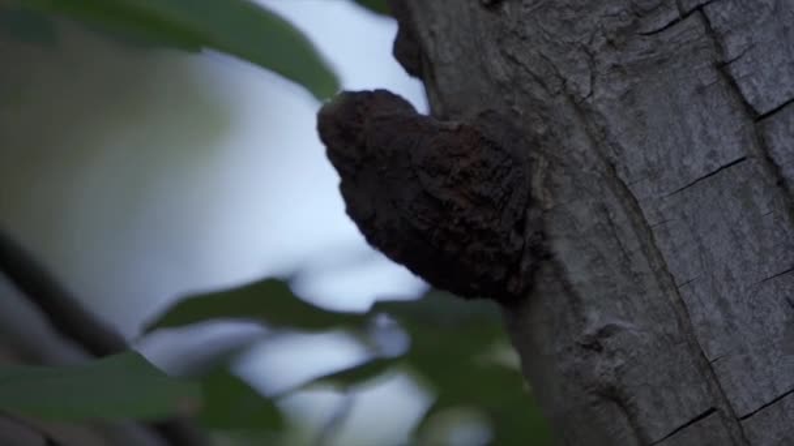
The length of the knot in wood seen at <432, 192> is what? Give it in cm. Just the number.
7.9
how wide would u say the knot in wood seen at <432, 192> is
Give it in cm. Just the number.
5.2
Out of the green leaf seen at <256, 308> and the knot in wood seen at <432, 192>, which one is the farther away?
green leaf
